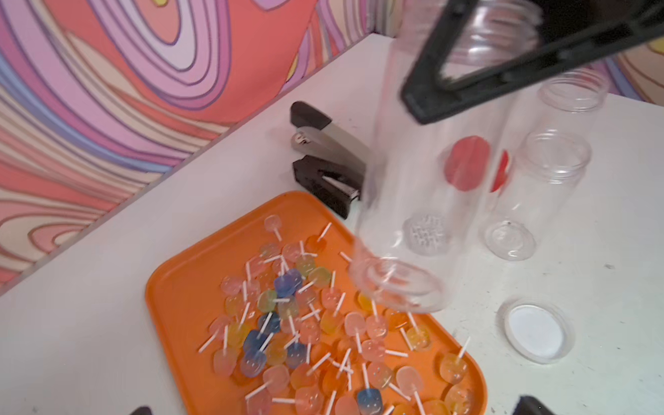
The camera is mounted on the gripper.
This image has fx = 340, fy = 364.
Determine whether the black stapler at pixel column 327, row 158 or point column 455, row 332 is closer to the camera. Closer: point column 455, row 332
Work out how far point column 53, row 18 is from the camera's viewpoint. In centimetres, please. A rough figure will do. Depth: 37 centimetres.
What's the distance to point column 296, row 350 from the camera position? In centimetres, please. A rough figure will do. It's 31 centimetres away.
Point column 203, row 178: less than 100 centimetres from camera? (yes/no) Yes
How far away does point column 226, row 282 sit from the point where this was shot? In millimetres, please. It's about 362 millimetres away.
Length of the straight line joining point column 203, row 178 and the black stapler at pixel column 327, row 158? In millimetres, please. Approximately 184 millimetres.
